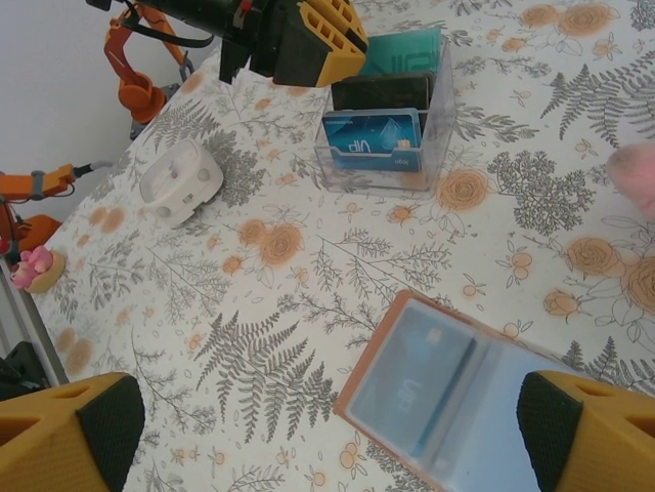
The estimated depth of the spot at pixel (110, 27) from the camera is 60 centimetres.
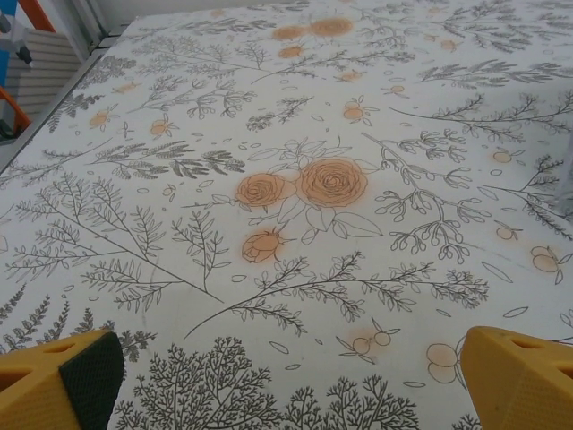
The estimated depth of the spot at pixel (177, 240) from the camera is 19 centimetres.
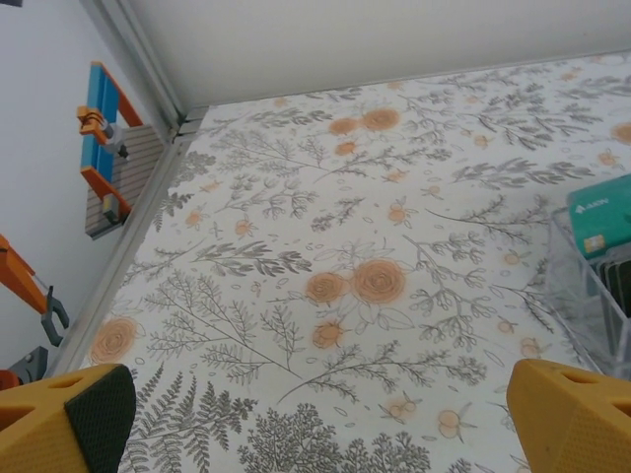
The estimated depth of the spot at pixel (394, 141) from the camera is 39 centimetres.
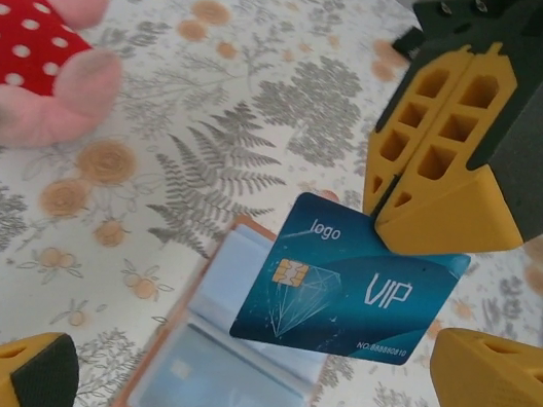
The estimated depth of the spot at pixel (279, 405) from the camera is 24 centimetres.
